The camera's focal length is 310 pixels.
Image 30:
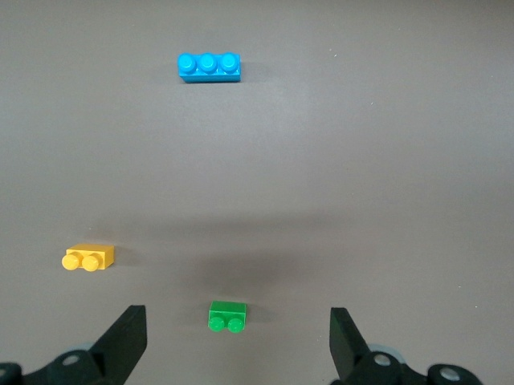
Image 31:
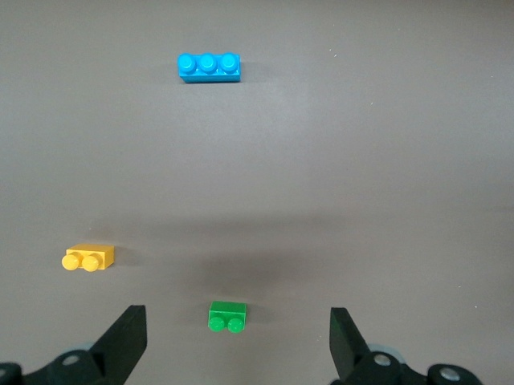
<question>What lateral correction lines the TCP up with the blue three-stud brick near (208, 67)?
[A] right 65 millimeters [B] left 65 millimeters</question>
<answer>B</answer>
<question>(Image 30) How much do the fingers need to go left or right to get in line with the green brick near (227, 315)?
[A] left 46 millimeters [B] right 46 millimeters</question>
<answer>A</answer>
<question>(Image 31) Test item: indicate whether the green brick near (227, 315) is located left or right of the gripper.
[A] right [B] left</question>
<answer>B</answer>
